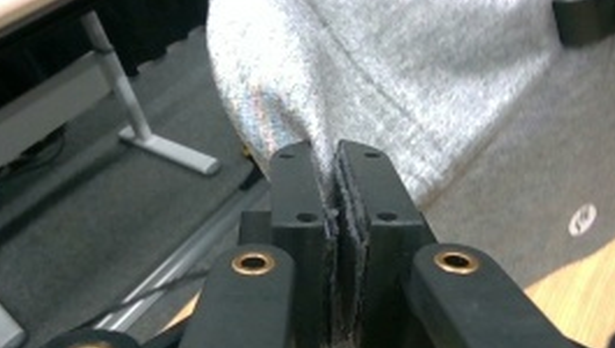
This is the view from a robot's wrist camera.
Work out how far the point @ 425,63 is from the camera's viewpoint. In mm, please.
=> roughly 174 mm
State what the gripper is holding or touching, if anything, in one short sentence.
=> The gripper is holding a piece of light grey fabric.
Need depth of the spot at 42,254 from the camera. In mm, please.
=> roughly 1520 mm
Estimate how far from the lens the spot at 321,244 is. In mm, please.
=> roughly 87 mm
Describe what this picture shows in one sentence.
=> A black robot gripper pinches light grey fabric near the edge of a wooden surface, with a dark carpeted floor and a metal table leg in the background.
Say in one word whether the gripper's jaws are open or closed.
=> Closed
